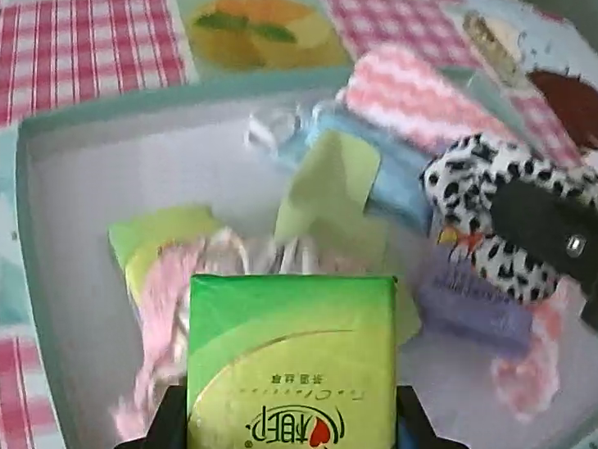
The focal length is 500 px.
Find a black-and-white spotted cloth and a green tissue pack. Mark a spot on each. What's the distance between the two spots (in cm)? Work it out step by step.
Black-and-white spotted cloth: at (462, 183), depth ≈ 15.1 cm
Green tissue pack: at (289, 360), depth ≈ 10.4 cm
Difference in the image plane ≈ 7.2 cm
Depth difference = 15.1 - 10.4 = 4.7 cm
Straight-line distance = √(difference in the image plane² + depth difference²) = √(7.2² + 4.7²) = 8.6 cm
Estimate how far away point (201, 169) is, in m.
0.257
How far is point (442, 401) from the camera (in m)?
0.223
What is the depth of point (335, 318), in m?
0.107
